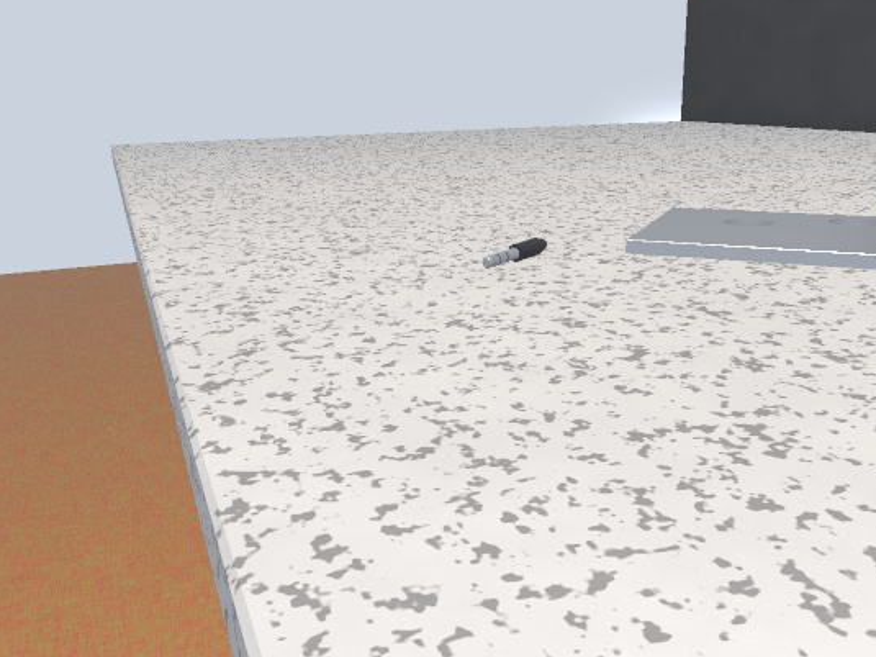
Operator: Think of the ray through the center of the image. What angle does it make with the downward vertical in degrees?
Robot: About 74°
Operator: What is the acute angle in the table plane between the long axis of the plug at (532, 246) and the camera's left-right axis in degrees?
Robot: About 54°
